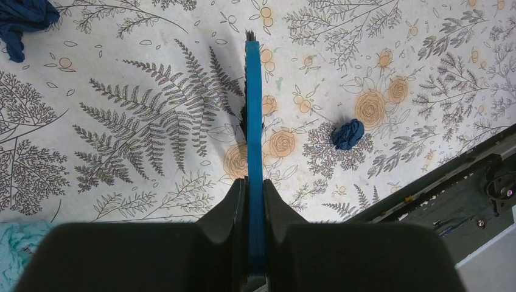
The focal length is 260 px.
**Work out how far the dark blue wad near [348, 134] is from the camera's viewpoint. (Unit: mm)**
259 millimeters

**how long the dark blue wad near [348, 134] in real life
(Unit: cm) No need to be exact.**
3 centimeters

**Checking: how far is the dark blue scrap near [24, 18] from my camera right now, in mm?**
167 millimeters

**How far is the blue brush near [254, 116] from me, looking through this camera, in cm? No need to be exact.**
15 centimeters

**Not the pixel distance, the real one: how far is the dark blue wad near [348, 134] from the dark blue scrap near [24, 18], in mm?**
266 millimeters

